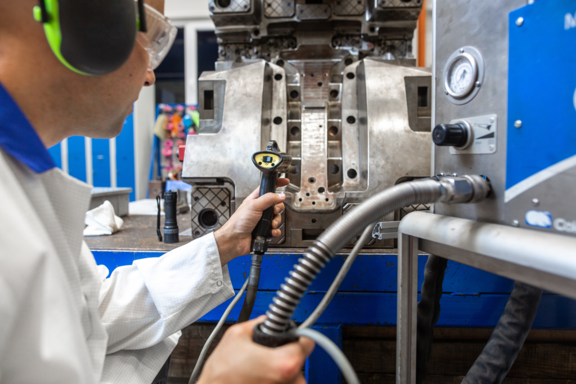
If I drew a straight line from the white rag seen at 102,220 to the gauge dial seen at 460,75, how long would it be? (Unit: cm) My estimate is 86.4 centimetres.
How far is the white coat sleeve seen at 162,294 away from the black handle grip seen at 269,211? (Unit: cm) Roughly 22.9 centimetres.
Depth of the white rag seen at 102,220 minus depth of the black handle grip seen at 269,211? (Unit: cm) Approximately 27.7 centimetres.
Which is closer: the white coat sleeve seen at 162,294, the gauge dial seen at 460,75? Closer: the gauge dial
How far away from the viewer does the spot at 464,147 sit? (Unit: cm) Somewhere near 47.9 centimetres.
64 centimetres — is the spot at 25,264 closer than that to the camera? True or false? True.
is the spot at 469,6 further away than 110 centimetres from cam
True or false? False.
distance camera the spot at 491,30
(Unit: cm) Estimated at 44.6 centimetres.
